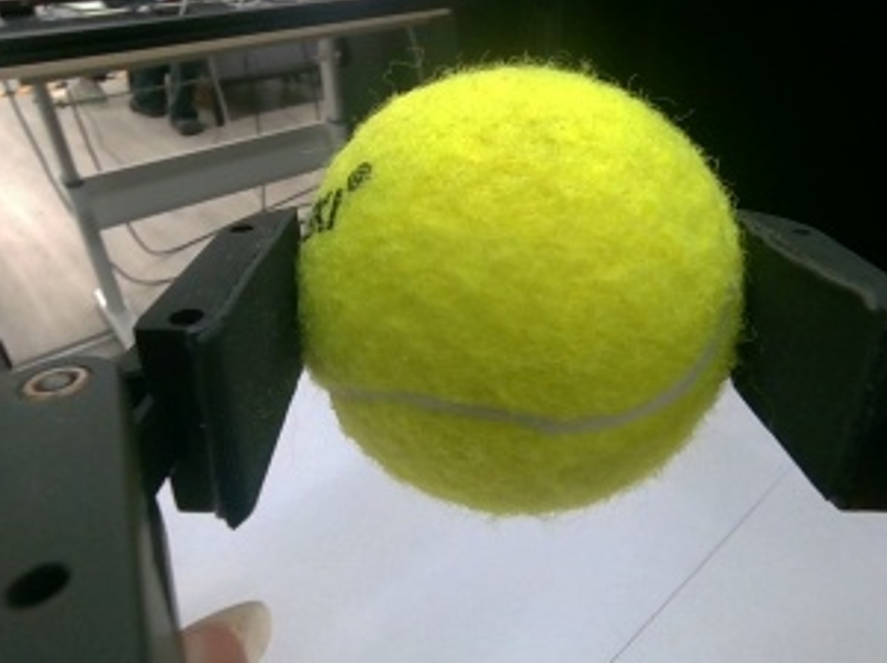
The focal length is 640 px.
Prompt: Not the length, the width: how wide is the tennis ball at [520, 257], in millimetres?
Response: 68mm

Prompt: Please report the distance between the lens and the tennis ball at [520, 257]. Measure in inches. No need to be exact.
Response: 3in

